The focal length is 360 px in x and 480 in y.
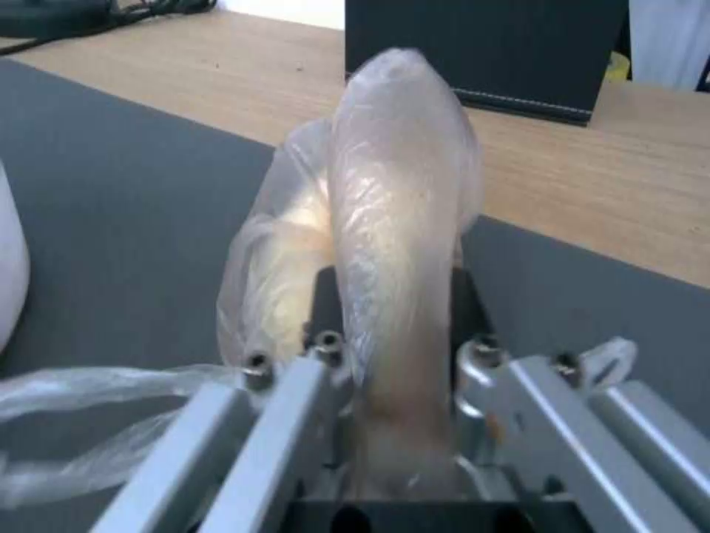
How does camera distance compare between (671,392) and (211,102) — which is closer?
(671,392)

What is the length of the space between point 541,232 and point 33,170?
0.985 ft

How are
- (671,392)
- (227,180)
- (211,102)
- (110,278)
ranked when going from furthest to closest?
(211,102)
(227,180)
(110,278)
(671,392)

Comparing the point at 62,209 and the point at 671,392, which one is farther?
the point at 62,209

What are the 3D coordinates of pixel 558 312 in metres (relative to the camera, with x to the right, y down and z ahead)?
(0.090, 0.015, 0.159)

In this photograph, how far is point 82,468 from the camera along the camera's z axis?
102mm

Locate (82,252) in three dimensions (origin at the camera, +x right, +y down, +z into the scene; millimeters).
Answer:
(-134, -5, 176)

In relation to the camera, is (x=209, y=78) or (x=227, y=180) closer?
(x=227, y=180)

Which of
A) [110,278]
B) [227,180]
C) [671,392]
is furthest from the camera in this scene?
[227,180]

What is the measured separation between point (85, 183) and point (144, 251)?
0.236 ft

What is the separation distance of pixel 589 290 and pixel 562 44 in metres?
0.161

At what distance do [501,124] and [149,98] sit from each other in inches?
11.17

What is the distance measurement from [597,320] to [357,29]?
0.796 ft

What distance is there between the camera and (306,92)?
30.7cm

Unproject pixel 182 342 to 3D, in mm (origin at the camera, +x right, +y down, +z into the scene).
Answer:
(-70, 23, 146)

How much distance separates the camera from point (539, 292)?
0.548 ft

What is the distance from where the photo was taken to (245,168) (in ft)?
0.745

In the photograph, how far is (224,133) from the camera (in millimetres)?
254

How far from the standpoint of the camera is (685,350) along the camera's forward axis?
14.8 centimetres

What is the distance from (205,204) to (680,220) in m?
0.271

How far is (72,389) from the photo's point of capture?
0.117 metres

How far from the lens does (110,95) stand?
0.949ft

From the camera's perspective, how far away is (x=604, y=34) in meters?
0.249
